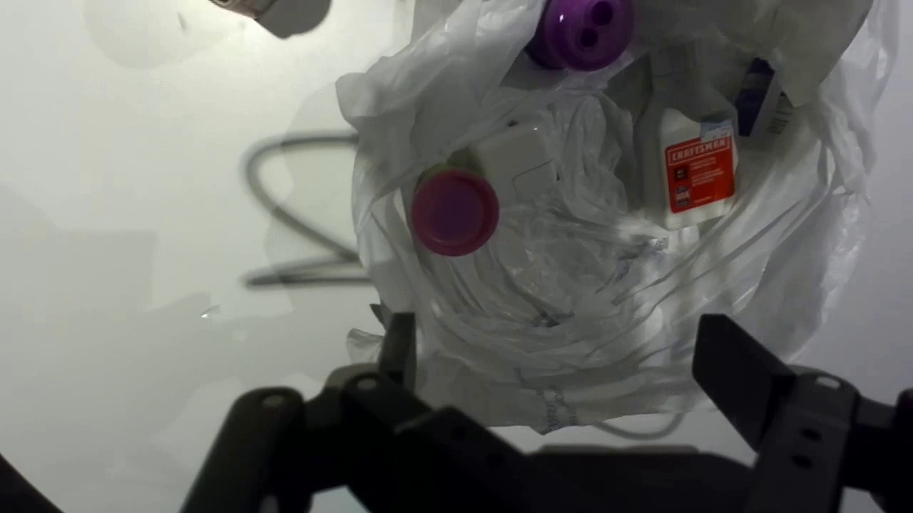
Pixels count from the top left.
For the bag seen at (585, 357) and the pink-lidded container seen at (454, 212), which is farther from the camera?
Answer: bag
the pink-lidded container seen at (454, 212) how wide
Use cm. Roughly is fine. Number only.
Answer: 5
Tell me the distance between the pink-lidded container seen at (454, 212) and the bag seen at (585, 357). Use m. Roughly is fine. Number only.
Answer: 0.15
